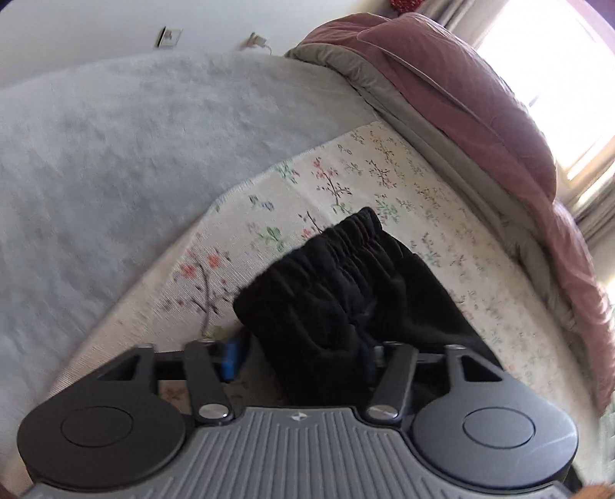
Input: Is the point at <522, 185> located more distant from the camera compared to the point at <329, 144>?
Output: yes
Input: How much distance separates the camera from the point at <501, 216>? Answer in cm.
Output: roughly 55.3 centimeters
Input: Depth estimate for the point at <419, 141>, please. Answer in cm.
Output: roughly 57.0 centimeters
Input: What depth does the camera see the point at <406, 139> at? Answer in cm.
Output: roughly 59.3 centimeters
